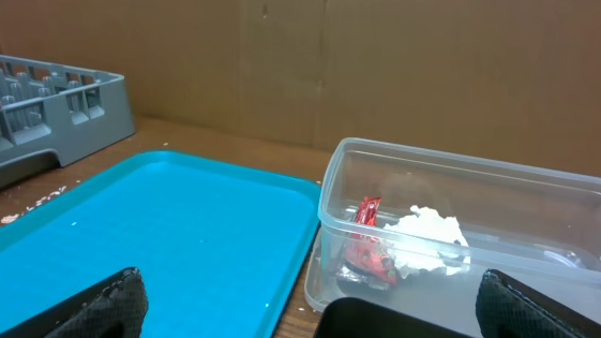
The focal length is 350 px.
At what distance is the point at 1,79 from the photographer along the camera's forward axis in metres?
0.670

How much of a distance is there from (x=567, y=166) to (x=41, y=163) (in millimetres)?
784

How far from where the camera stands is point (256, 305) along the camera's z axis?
1.040 ft

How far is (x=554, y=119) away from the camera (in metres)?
0.510

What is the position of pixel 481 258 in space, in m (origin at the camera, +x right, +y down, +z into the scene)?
(0.132, 0.065, 0.250)

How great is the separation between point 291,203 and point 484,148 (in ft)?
1.105

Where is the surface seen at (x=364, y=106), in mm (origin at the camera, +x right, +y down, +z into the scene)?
(110, -106, 590)

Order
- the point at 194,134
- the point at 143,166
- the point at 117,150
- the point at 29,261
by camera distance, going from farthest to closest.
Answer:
1. the point at 194,134
2. the point at 117,150
3. the point at 143,166
4. the point at 29,261

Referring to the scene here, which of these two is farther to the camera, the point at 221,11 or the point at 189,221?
the point at 221,11

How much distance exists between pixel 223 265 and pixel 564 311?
12.79 inches

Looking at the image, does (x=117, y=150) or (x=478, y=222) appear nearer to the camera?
(x=478, y=222)

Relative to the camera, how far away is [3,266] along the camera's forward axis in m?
0.335

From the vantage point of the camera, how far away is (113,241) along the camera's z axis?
0.376 meters

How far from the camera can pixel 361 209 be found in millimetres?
406

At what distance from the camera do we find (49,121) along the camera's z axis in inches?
19.03

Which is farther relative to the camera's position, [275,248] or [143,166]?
[143,166]

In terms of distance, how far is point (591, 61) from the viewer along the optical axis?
1.526ft

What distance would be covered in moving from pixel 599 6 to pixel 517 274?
41.8cm

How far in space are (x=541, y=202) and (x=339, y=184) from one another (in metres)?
0.240

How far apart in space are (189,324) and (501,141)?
0.518 meters

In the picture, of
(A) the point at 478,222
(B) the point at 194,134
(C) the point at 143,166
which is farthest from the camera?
(B) the point at 194,134

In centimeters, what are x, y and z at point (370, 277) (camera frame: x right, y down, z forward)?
(5.7, 8.9, 28.6)

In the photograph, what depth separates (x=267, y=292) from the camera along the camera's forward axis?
33.2 centimetres
